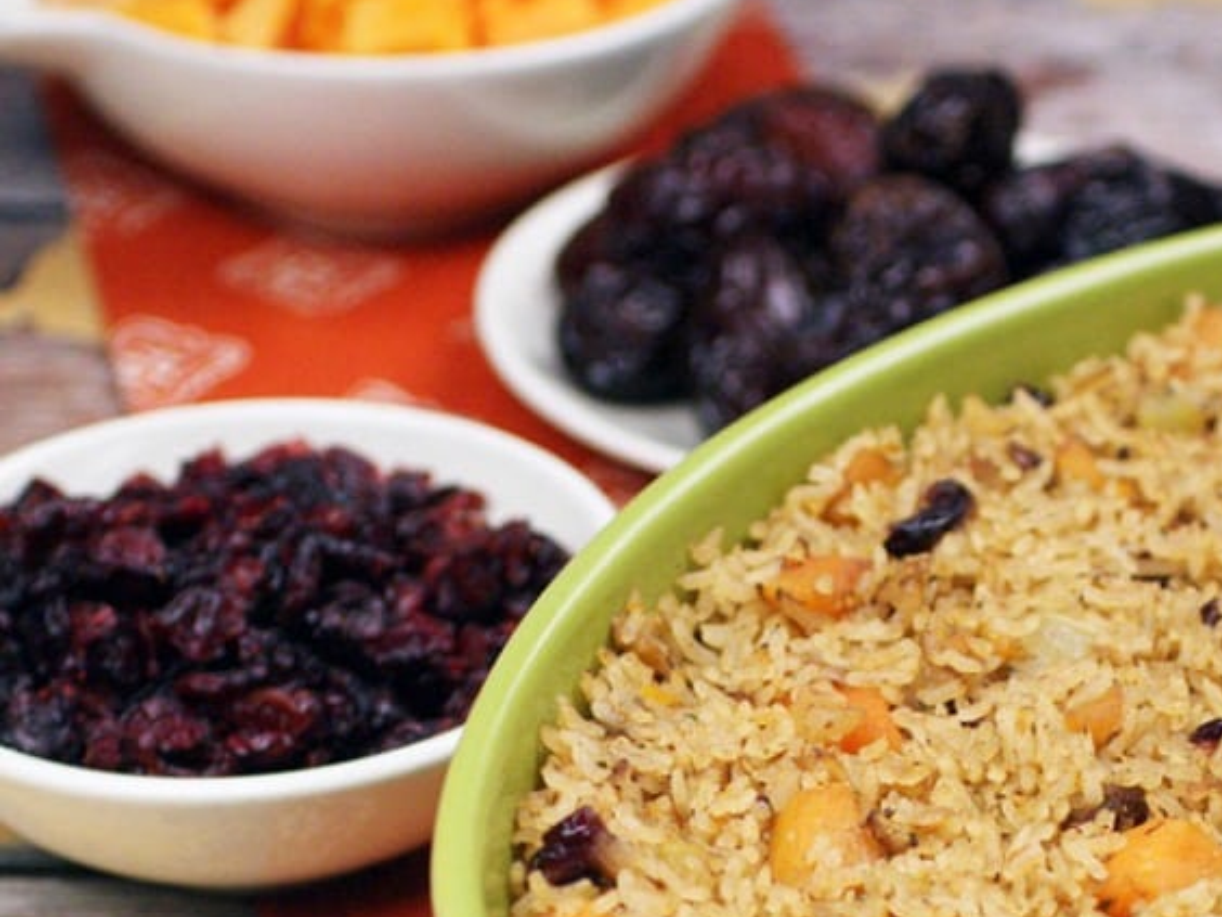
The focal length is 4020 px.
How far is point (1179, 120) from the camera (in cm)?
94.1
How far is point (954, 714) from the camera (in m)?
0.648
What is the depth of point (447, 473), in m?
0.756
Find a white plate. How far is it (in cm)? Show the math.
Pixel: (538, 313)
Endpoints: (490, 356), (1073, 150)
Size in pixels = √((1073 - 490)² + (356 - 150)²) = 618 px
True size ≈ 12.5 cm
Depth = focal length × true size / size in pixels = 4020 × 12.5 / 618 = 81.3 cm
